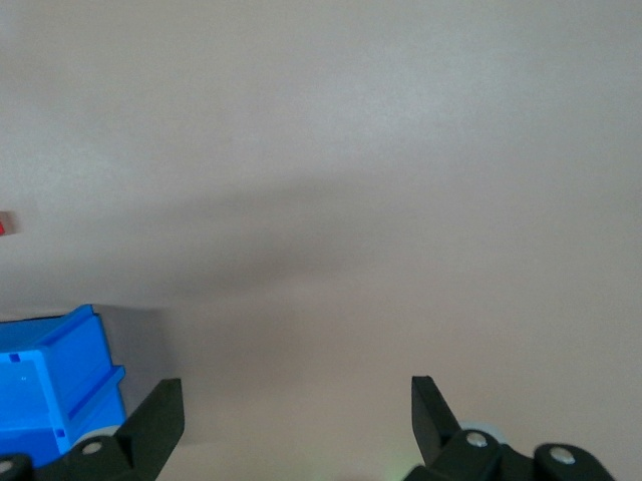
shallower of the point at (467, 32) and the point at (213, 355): the point at (467, 32)
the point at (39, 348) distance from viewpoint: 48.6 cm
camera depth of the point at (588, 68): 52.0 cm
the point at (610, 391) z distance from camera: 63.8 cm
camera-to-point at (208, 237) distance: 59.6 cm
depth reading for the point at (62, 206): 59.1 cm
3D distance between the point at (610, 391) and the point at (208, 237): 70.3 cm
